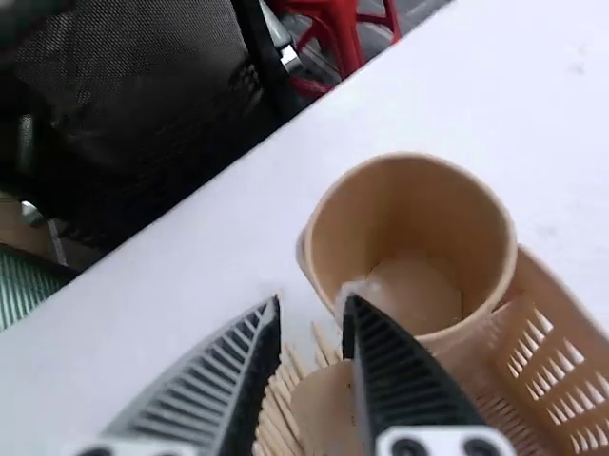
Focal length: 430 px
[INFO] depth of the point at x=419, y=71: 0.449m
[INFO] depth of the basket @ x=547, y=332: 0.195m
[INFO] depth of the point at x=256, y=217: 0.424m
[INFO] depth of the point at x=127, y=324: 0.410m
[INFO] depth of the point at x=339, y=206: 0.200m
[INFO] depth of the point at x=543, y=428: 0.261m
